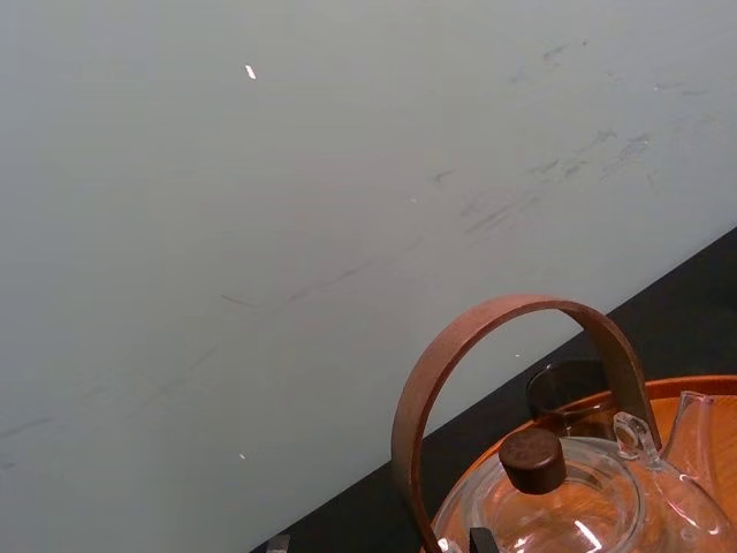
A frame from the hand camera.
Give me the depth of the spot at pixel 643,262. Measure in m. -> 0.496 m
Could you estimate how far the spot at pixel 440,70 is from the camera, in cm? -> 37.0 cm
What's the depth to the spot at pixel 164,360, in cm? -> 33.4 cm
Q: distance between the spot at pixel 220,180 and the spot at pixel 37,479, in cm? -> 24.2 cm
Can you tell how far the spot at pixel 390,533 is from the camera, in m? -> 0.338 m
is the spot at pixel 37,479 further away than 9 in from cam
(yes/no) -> Yes
